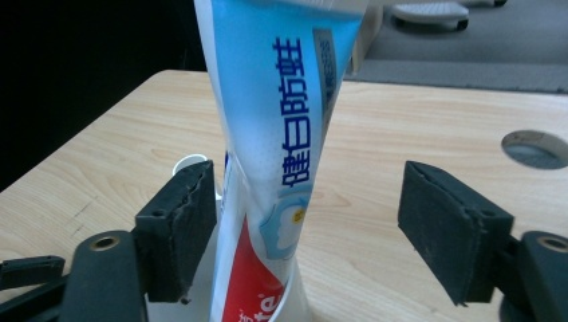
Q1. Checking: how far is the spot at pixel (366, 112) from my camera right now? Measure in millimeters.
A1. 331 millimeters

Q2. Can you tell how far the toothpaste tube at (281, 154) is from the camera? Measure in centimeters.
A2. 8.5 centimeters

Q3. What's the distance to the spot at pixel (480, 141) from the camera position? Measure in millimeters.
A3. 268 millimeters

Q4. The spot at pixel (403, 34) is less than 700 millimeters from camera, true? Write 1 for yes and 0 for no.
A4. 0

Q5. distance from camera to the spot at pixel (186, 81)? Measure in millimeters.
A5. 476 millimeters

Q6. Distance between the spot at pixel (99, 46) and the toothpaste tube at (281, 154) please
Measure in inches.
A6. 55.8 inches

